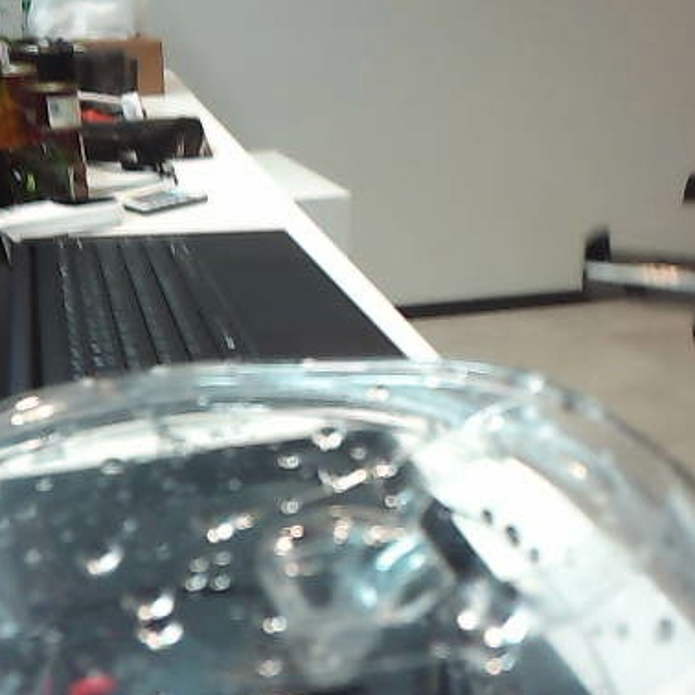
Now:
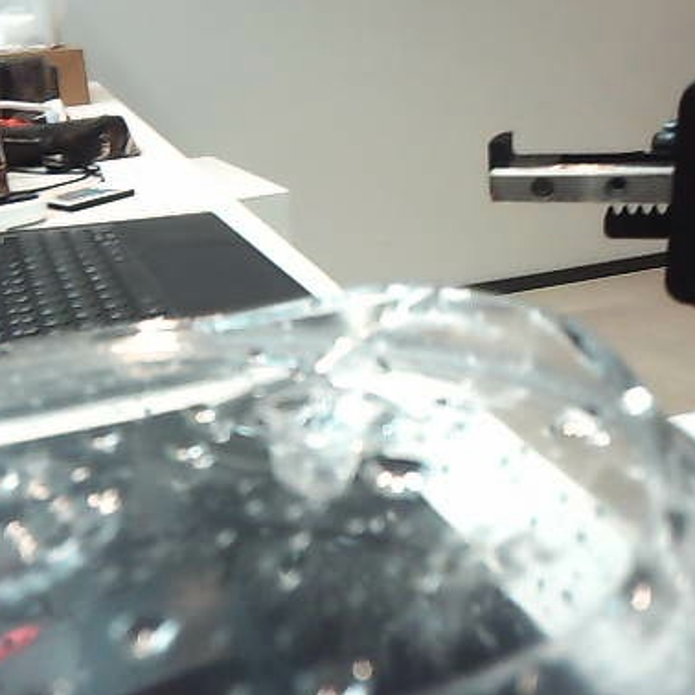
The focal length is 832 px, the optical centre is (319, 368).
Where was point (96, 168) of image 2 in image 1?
[170, 169]
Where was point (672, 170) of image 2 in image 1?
out of view
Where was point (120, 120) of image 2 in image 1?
[197, 122]
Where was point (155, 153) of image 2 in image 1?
[225, 153]
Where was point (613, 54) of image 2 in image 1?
[691, 75]
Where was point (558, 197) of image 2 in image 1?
[651, 307]
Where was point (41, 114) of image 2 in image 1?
[119, 108]
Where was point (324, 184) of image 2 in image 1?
[385, 187]
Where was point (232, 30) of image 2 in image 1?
[308, 28]
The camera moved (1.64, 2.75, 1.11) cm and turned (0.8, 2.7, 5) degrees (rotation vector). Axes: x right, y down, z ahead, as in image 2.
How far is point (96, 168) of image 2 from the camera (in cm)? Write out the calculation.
Match in image 1: (170, 169)
Lens distortion: small
With the camera's turn undone = (170, 169) rotated by (-0.8, -2.7, -5) degrees = (113, 195)
Shift in y = 195 - 168 = 27 px
Pixels from centre = 195 - 368 = -173 px
Depth = (focal length * move down - pixels from centre * move ahead) / shift = (832 * 2.75 - (-173) * 1.11) / 27 = (2288 - (-192.03)) / 27 = 2480.03 / 27 = 91.9 cm
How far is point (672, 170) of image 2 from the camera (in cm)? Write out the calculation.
Match in image 1: out of view, so can't triangulate
Depth by eye ~ 22.7 cm
